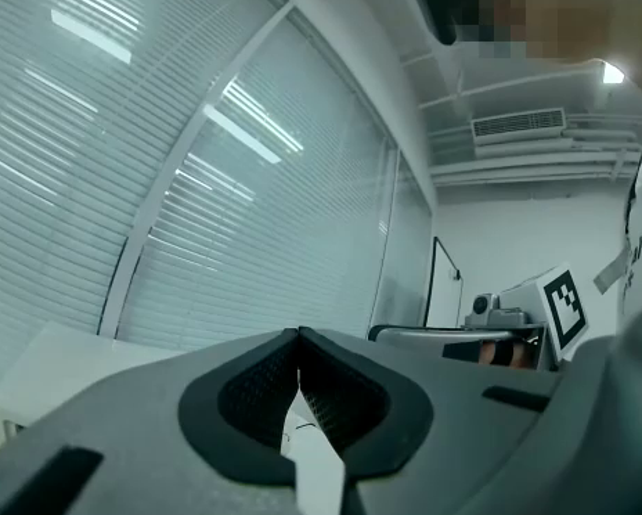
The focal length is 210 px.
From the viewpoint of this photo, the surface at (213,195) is eighteen inches away.
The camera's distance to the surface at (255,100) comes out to twenty inches.
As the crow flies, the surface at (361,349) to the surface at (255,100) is twenty-seven inches.
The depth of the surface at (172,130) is thirteen inches.
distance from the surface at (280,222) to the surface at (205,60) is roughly twenty-one inches
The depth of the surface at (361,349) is four inches.
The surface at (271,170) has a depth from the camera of twenty-three inches.
